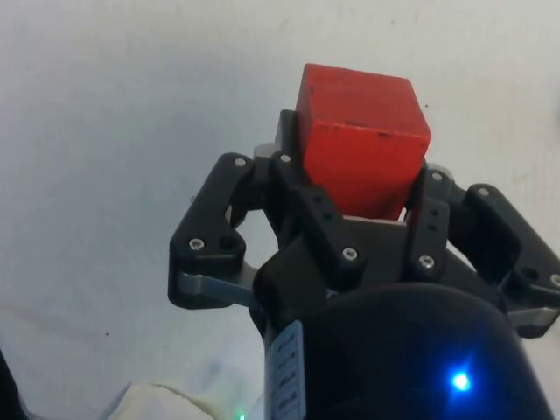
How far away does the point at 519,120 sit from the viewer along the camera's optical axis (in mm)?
460

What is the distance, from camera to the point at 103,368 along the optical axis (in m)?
0.63

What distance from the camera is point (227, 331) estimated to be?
60.1cm

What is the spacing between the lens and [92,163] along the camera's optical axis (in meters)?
0.46

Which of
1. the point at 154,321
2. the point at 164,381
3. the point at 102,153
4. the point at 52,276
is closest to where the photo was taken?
the point at 102,153

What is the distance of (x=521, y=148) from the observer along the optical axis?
0.48 metres

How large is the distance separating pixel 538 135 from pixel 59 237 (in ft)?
1.47

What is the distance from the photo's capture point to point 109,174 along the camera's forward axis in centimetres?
47.1

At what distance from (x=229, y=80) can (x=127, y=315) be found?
0.29 m

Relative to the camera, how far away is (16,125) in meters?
0.44

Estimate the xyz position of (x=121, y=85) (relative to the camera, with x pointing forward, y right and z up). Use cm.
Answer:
(42.3, -12.7, 10.6)

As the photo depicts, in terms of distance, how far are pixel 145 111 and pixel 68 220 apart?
0.457 ft

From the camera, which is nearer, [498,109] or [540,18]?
[540,18]

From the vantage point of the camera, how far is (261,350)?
0.61m

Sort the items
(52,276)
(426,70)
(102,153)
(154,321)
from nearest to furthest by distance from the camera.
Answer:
(426,70), (102,153), (52,276), (154,321)

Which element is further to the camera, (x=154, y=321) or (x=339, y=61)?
(x=154, y=321)

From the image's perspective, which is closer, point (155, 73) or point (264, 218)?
point (155, 73)

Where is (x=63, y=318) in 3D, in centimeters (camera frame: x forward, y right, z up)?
(57.5, -23.4, -10.6)

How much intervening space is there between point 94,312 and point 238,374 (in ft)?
0.58

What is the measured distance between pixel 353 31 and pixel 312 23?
0.03 metres

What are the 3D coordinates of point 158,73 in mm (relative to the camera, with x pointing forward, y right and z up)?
(418, -96, 114)

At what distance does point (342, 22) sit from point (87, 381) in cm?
50.0

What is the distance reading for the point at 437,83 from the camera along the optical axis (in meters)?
0.44
